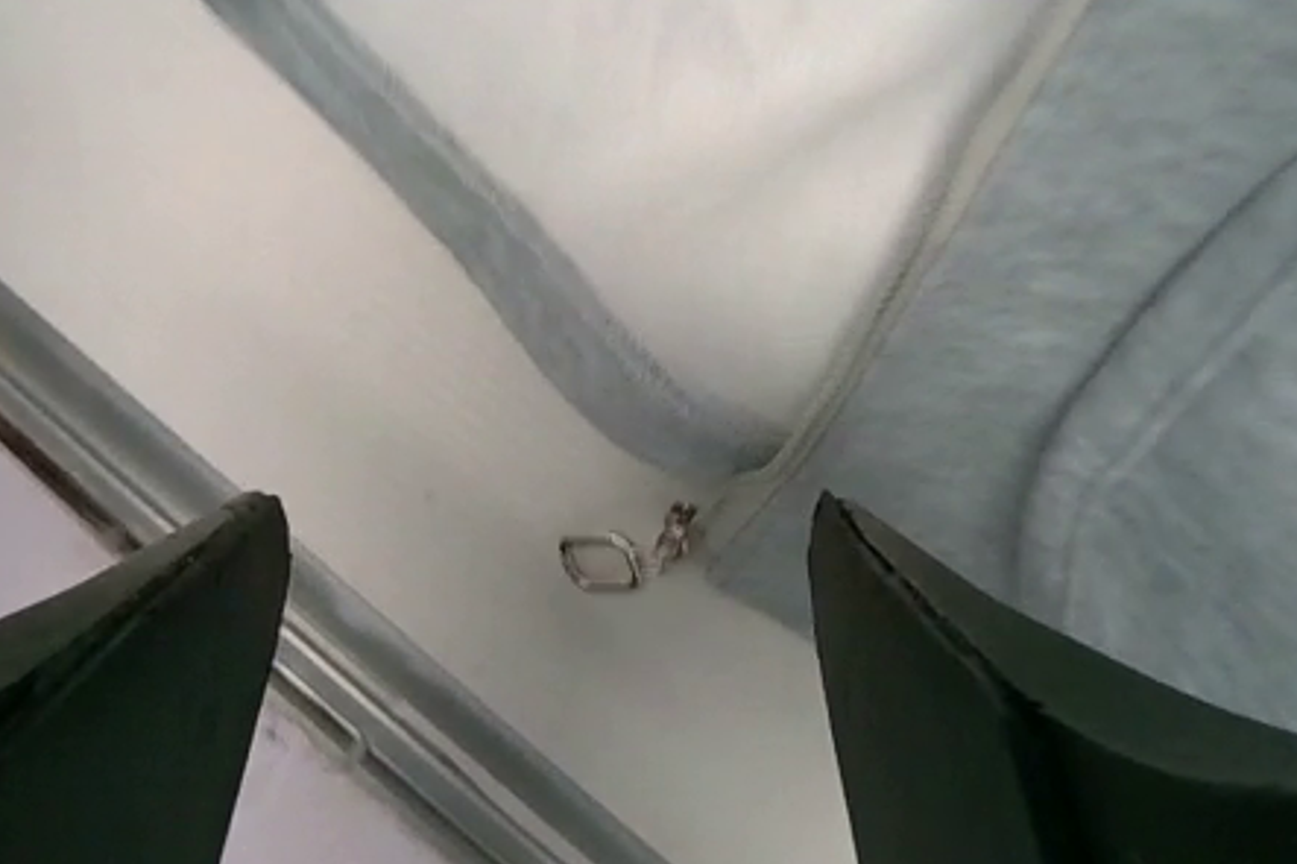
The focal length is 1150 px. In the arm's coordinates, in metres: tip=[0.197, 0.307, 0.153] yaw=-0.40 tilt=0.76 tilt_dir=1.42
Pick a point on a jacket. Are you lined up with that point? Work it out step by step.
Jacket: at (1239, 262)
Where the gripper would land if it went straight down: (700, 379)
Error right in the picture ≈ 0.103 m
Error up in the picture ≈ 0.033 m
Picture right, in the arm's axes = (cos(yaw), sin(yaw)) = (cos(-0.40), sin(-0.40)) = (0.921, -0.389)
Picture up, in the arm's axes = (-sin(yaw), cos(yaw)) = (0.389, 0.921)
Move = error right · picture right + error up · picture up = 0.103 · (0.921, -0.389) + 0.033 · (0.389, 0.921) = (0.108, -0.010) m
New position = tip + move = (0.197, 0.307) + (0.108, -0.010) = (0.305, 0.297) m
Distance to move = √(0.108² + (-0.010)²) = 0.108 m
Lined up (within 0.02 m)? 0.108 ≥ 0.02, so no
